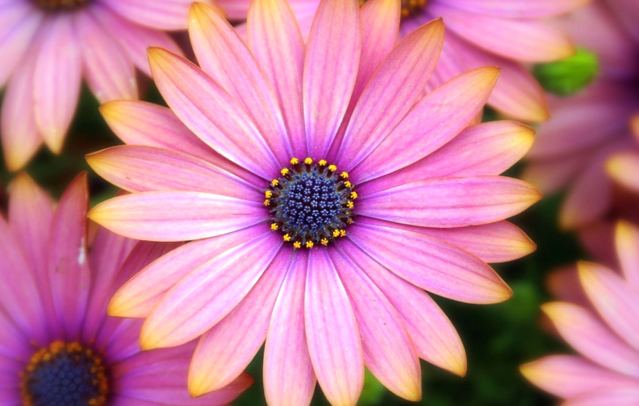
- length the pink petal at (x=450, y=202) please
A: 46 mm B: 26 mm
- B
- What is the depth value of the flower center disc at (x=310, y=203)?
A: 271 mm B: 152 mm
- B
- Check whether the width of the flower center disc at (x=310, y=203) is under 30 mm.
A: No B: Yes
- B
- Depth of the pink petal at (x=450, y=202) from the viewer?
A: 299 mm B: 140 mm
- B
